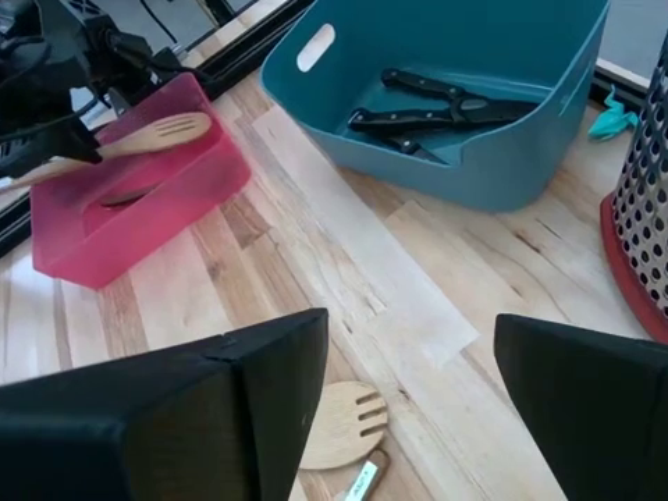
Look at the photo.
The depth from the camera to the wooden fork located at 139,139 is 57.9 cm.
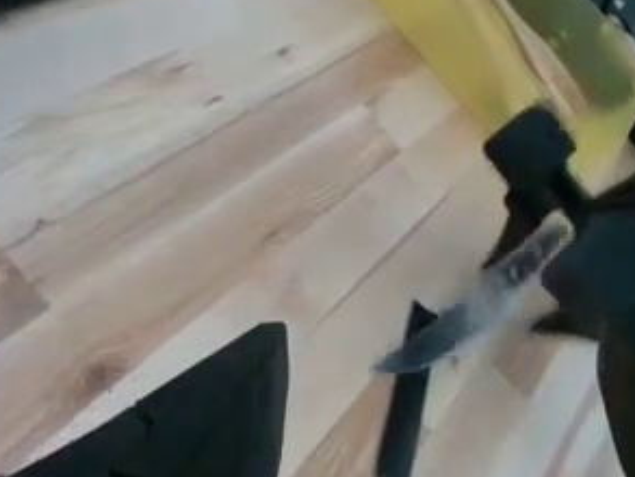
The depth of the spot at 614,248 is 34.1 cm.
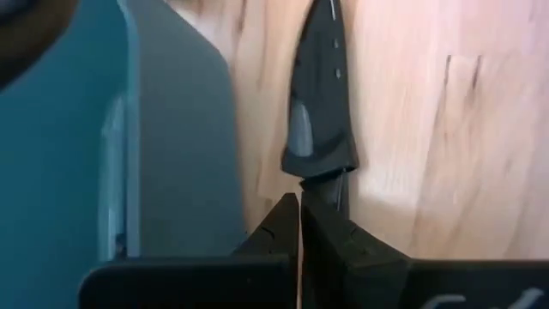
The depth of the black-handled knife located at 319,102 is 12.9 cm.
